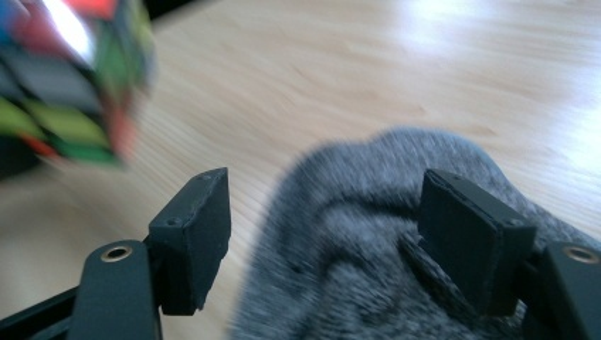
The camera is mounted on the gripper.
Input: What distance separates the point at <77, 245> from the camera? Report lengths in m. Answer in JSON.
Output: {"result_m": 0.202}
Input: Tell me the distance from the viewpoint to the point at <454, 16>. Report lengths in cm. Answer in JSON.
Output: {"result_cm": 32.7}
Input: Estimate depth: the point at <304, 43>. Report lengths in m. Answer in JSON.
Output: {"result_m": 0.341}
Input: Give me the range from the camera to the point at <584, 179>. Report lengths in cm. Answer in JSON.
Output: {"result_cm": 17.3}
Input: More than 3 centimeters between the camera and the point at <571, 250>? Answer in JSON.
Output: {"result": true}
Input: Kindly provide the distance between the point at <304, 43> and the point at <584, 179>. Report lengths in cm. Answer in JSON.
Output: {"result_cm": 27.3}
